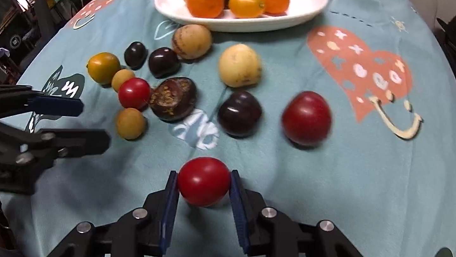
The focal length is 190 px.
The distance separating the yellow fruit near 103,65 and the tan round fruit near 192,41 is roughly 10.3 cm.
The tan round fruit near 192,41 is approximately 4.0 cm in width.
The yellow fruit near 103,65 has a depth from the camera of 18.7 cm.
